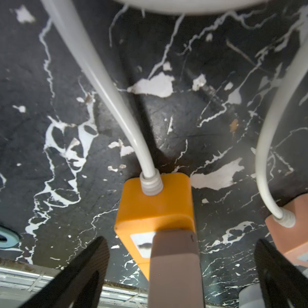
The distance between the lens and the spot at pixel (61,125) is 10.7 cm.
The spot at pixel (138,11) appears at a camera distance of 7.0 cm.
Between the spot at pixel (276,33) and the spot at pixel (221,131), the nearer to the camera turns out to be the spot at pixel (276,33).
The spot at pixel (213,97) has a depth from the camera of 8.6 cm.
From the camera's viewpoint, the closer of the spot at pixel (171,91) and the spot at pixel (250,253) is the spot at pixel (171,91).
